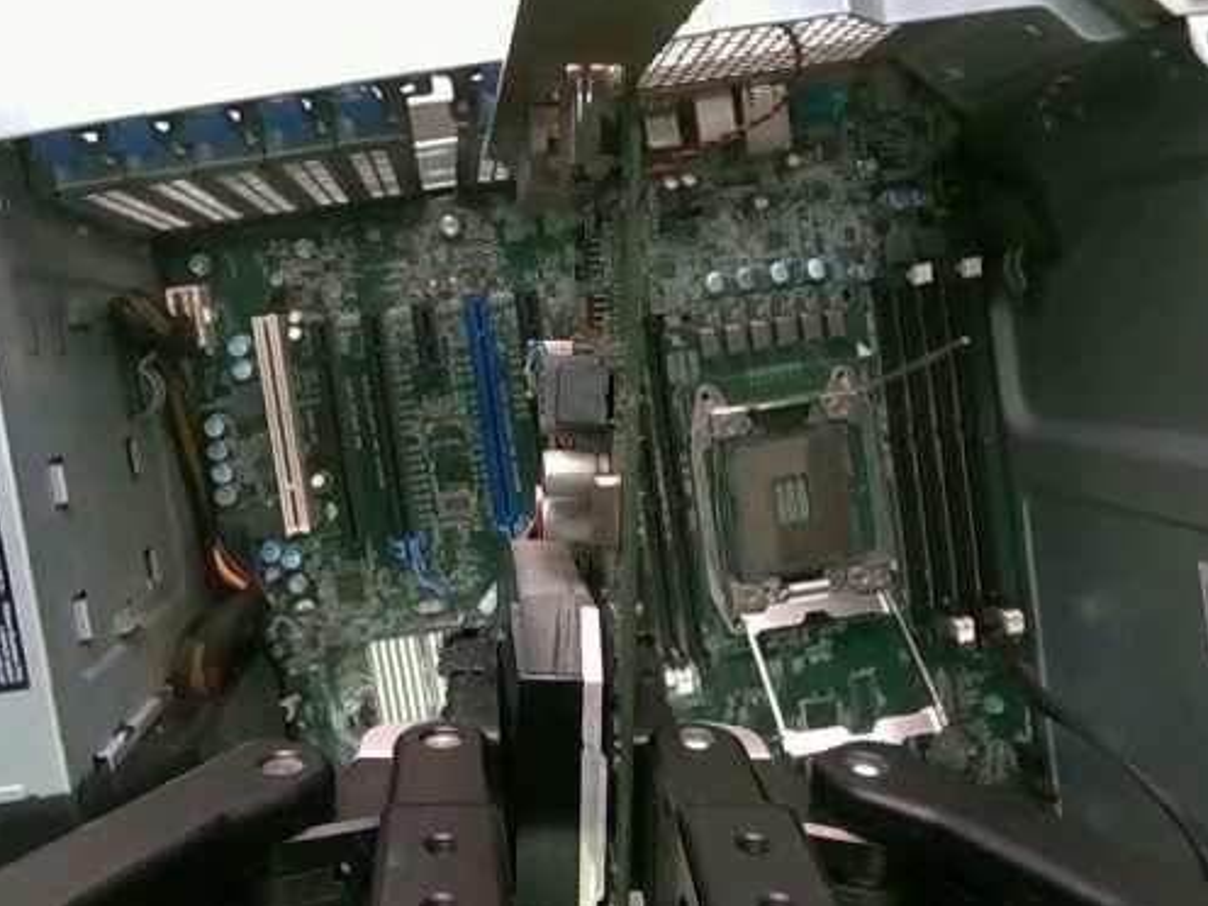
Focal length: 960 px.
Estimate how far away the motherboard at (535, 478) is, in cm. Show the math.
True size ≈ 31.8 cm
Endpoints: (222, 517), (998, 422)
Size in the image = sqrt((998 - 222)^2 + (517 - 422)^2) = 782 px
Distance = focal length * true size / size in the image = 960 * 31.8 / 782 = 39.0 cm
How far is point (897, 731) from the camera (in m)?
0.347
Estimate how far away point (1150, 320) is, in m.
0.301
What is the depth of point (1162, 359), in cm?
29.8
